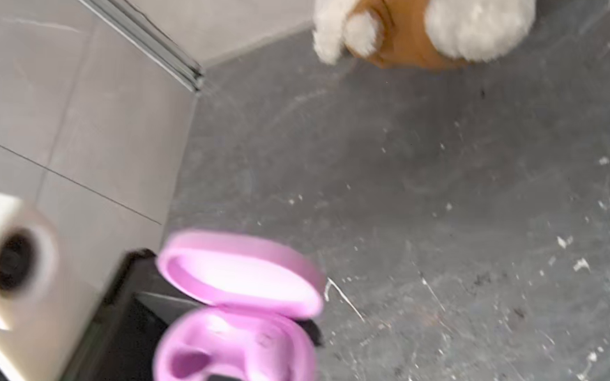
**Question:** In terms of distance from the camera, does the surface at <436, 348> exceed the surface at <159, 5>? Format: JSON
**Answer:** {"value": false}

**Question:** What's the camera's distance to the surface at <472, 97> (inches)? Format: JSON
**Answer:** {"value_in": 20.9}

**Question:** Determine whether the surface at <142, 317> is located at a distance greater than 16 inches from the camera. Format: JSON
**Answer:** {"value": false}

**Question:** Compute the depth of the surface at <62, 292> in camera coordinates. (Unit: inches) Format: JSON
**Answer:** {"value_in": 7.3}

**Question:** closer one? the surface at <602, 106> / the surface at <318, 197>
Format: JSON
**Answer:** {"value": "surface at <602, 106>"}

**Question:** Judging from the image, how far is the surface at <142, 317> from the surface at <62, 292> (inches)? Format: JSON
**Answer:** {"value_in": 1.3}

